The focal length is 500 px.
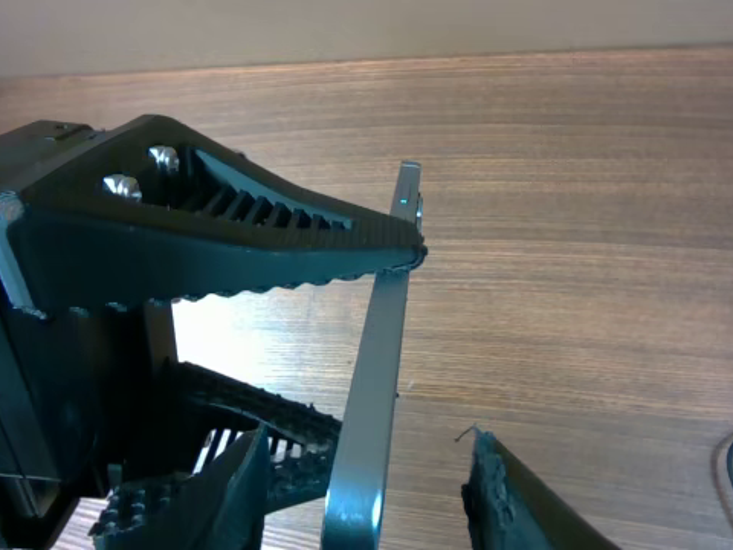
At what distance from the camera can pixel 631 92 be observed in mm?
517

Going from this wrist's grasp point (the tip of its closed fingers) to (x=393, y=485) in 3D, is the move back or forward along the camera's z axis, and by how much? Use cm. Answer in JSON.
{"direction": "forward", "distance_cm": 32.1}

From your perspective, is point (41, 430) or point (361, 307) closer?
point (41, 430)

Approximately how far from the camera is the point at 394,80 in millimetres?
574

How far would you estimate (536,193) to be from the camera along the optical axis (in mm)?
492

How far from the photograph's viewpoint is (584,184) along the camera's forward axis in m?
0.487

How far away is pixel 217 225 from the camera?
97 mm

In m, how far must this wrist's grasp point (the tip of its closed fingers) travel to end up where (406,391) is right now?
0.356

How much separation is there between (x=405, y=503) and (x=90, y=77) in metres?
0.659

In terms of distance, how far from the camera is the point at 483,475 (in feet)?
0.273

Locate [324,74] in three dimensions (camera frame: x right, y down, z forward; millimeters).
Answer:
(-50, -242, 595)

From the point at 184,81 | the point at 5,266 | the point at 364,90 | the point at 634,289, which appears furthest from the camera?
the point at 184,81

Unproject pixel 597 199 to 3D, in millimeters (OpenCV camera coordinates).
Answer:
(226, -74, 479)

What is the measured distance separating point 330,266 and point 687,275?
0.445 m

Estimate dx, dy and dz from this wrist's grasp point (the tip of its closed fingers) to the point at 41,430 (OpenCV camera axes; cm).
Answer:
(-7.0, -0.1, 1.1)

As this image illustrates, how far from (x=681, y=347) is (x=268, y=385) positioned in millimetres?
366

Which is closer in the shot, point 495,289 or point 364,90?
point 495,289

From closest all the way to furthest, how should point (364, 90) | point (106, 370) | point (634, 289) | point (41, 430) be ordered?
1. point (41, 430)
2. point (106, 370)
3. point (634, 289)
4. point (364, 90)

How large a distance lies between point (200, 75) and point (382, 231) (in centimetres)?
60.8

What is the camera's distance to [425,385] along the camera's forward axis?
1.447 ft

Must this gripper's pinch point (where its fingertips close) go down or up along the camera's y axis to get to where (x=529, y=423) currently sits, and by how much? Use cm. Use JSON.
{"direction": "down", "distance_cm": 9.1}

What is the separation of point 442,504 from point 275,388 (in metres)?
0.178

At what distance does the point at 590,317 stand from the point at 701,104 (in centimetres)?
26.2

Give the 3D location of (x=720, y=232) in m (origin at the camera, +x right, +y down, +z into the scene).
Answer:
(0.324, -0.038, 0.448)

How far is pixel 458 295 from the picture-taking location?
46.7cm

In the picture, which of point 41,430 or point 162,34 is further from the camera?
point 162,34

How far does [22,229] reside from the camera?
8.1 cm
